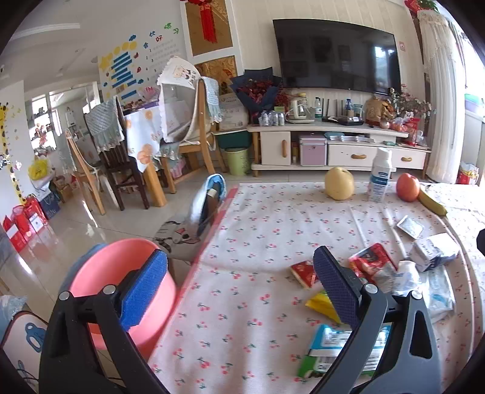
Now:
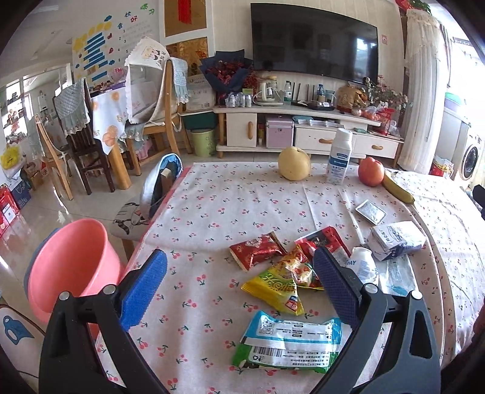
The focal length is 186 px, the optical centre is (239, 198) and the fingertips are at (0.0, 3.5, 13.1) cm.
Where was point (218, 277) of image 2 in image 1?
[281, 295]
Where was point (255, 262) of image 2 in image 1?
[315, 280]
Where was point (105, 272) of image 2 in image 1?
[163, 296]
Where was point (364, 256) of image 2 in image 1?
[409, 269]
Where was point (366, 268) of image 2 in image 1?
[411, 279]
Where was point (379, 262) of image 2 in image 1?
[421, 273]
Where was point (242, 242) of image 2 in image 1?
[302, 261]
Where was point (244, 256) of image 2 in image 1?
[306, 274]
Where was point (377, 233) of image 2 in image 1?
[419, 247]
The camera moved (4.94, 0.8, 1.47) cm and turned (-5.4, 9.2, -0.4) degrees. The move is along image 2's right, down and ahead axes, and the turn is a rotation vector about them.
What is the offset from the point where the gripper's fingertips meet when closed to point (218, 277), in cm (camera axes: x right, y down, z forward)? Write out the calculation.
Match in image 1: (281, 295)
Lens distortion: too large to triangulate
Estimated depth ~ 24.2 cm
Right of the camera ~ -2.9 cm
Down from the camera ~ 11.0 cm
Offset = (right, down, depth) - fingertips = (-2.9, 11.0, 24.2) - (0.0, 3.5, 13.1) = (-2.9, 7.5, 11.1) cm
If I closed now, would that point be between the fingertips? no
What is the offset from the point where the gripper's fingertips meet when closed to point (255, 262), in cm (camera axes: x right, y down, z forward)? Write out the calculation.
Match in image 1: (315, 280)
Lens distortion: too large to triangulate
Estimated depth ~ 25.3 cm
Right of the camera ~ 2.2 cm
Down from the camera ~ 9.1 cm
Offset = (right, down, depth) - fingertips = (2.2, 9.1, 25.3) - (0.0, 3.5, 13.1) = (2.2, 5.6, 12.2) cm
If I closed now, would that point be between the fingertips? no
